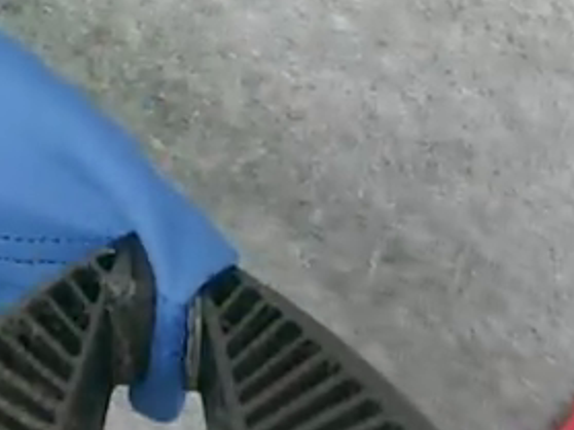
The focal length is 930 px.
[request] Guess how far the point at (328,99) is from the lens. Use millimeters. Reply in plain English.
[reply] The estimated depth of the point at (328,99) from the camera is 325 mm.
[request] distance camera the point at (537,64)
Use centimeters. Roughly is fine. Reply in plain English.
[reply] The distance from the camera to the point at (537,64) is 36 cm.
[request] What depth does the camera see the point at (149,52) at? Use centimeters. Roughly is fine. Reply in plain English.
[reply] Measured from the camera, the point at (149,52) is 30 cm away.
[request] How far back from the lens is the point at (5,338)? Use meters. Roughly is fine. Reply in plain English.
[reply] Looking through the camera, the point at (5,338) is about 0.11 m away.
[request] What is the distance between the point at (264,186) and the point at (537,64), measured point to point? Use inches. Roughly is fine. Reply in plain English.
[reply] As the crow flies, the point at (264,186) to the point at (537,64) is 5 in.
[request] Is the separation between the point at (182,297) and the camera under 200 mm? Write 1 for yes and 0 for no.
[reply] 1
